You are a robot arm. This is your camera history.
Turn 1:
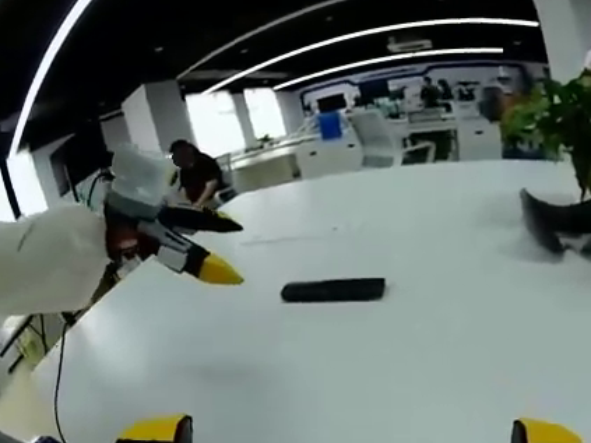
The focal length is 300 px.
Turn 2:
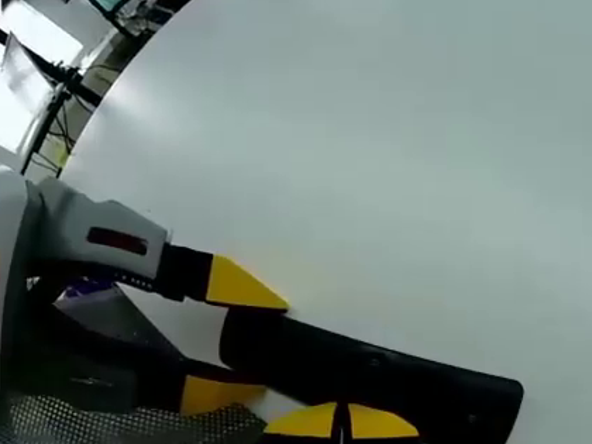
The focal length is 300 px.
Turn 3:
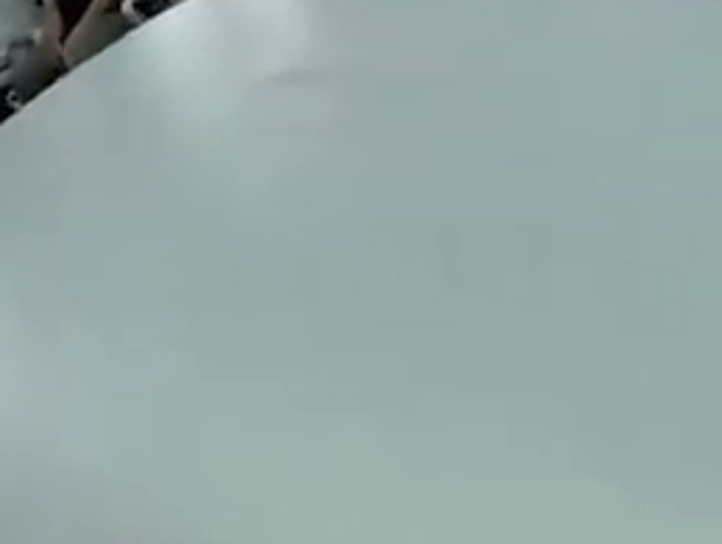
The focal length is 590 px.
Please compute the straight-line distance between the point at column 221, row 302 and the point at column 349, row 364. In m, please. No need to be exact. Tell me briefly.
Best guess: 0.09 metres.

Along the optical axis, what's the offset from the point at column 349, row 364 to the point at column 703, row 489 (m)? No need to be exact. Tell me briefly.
About -0.07 metres.

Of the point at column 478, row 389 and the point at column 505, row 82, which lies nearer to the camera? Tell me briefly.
The point at column 478, row 389, it seems.

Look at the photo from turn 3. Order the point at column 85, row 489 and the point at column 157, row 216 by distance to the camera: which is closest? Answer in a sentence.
The point at column 85, row 489 is in front.

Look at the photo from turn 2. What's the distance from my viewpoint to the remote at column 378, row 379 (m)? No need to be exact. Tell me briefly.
About 0.11 metres from the camera.

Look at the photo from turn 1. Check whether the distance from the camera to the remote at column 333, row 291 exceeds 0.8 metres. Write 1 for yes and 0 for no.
0

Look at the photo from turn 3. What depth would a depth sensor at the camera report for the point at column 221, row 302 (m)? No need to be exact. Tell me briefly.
Maybe 0.31 metres.

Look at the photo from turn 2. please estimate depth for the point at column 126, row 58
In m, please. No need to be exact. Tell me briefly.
Close to 1.62 metres.

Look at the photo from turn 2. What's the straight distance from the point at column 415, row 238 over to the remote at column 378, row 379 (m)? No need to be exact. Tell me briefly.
Straight line: 0.07 metres.

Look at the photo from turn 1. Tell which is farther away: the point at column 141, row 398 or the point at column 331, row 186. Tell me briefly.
The point at column 331, row 186, I'd say.

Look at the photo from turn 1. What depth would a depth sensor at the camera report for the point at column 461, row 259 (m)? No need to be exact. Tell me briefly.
Around 0.38 metres.

